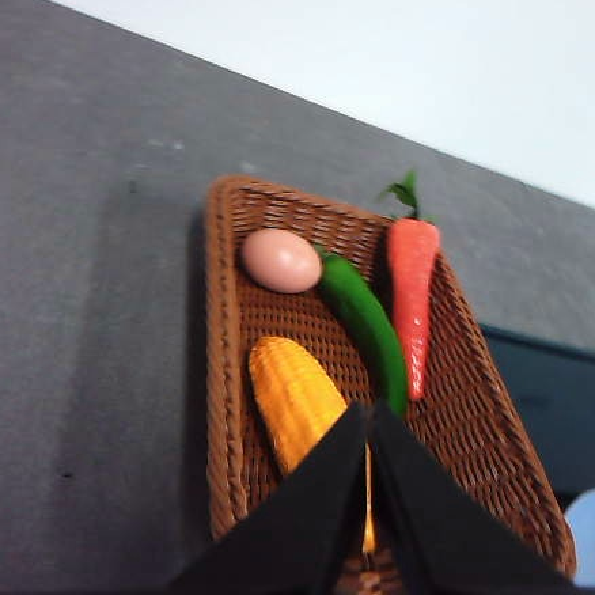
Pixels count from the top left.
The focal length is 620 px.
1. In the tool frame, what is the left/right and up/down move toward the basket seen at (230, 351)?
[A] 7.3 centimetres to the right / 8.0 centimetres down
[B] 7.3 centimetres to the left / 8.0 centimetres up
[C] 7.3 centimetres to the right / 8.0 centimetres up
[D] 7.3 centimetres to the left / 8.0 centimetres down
[D]
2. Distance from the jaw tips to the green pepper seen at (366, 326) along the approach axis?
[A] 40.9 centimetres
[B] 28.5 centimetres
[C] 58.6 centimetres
[B]
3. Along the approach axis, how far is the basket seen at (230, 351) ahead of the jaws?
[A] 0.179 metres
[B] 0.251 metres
[A]
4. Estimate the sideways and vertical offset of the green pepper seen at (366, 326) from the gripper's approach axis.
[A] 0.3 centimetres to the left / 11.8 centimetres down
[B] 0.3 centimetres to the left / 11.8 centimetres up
[A]
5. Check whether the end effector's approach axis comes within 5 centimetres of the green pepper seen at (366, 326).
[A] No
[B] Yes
[A]
